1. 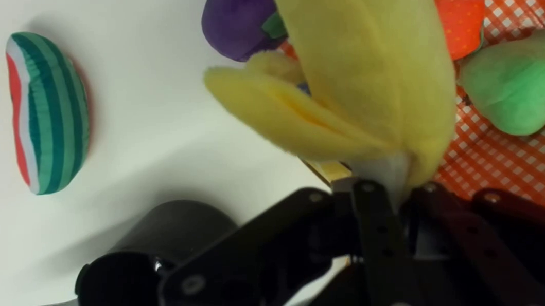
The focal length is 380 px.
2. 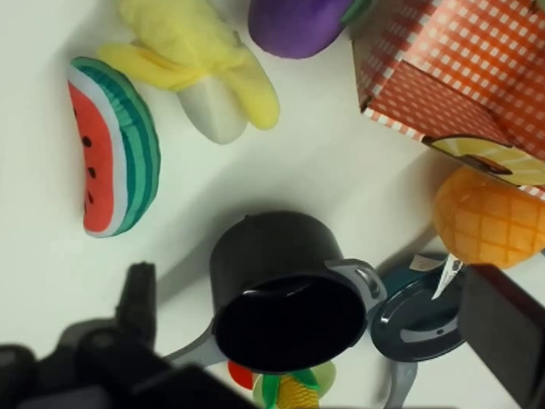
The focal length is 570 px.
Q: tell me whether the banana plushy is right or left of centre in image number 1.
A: right
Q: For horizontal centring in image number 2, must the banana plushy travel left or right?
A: right
